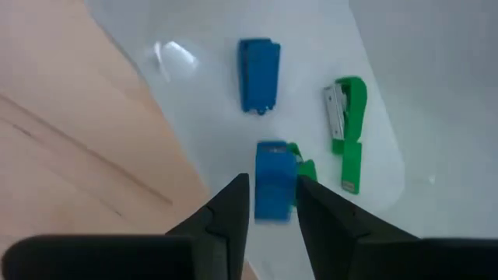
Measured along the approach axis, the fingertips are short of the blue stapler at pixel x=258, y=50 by 41 millimeters.
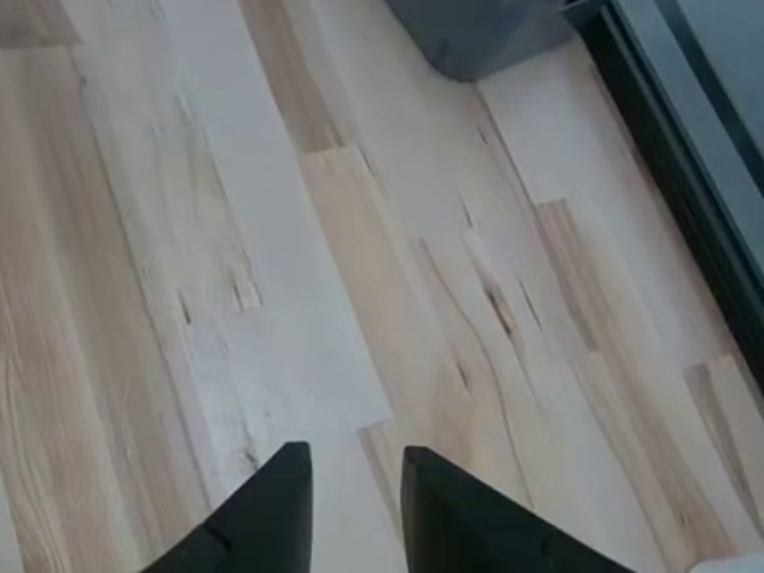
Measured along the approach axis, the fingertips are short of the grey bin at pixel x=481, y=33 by 299 millimeters.
